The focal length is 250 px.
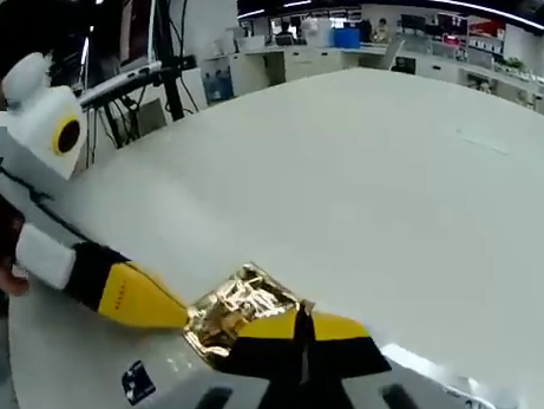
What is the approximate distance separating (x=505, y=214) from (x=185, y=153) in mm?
381

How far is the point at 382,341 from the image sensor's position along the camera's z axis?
101mm

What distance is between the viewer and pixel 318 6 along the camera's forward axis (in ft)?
13.808

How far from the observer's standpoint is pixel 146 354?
0.367ft

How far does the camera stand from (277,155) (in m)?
0.275

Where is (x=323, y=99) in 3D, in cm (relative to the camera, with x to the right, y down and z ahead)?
(9.8, -20.6, 45.0)

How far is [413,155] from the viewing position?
239mm

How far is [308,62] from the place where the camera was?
7.620 feet

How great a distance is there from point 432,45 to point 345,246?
4179 mm

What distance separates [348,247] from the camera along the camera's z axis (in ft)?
0.510

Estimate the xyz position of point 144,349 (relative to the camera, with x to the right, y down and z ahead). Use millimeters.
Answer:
(-78, 84, 114)

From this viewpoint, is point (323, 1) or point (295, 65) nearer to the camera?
point (295, 65)

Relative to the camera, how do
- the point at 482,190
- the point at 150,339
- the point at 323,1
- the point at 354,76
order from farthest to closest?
the point at 323,1 > the point at 354,76 > the point at 482,190 > the point at 150,339

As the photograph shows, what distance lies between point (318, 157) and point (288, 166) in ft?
0.113

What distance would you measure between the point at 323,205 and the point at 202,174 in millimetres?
144

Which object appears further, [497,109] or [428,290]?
[497,109]

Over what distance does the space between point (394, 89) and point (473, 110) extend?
20.9 centimetres

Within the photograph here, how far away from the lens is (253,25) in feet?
14.928

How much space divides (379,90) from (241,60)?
327.5 centimetres

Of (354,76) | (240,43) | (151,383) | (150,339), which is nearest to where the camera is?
(151,383)

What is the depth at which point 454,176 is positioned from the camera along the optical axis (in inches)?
7.79

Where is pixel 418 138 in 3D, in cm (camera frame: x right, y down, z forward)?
(18.6, -8.6, 27.1)

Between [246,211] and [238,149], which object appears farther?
[238,149]
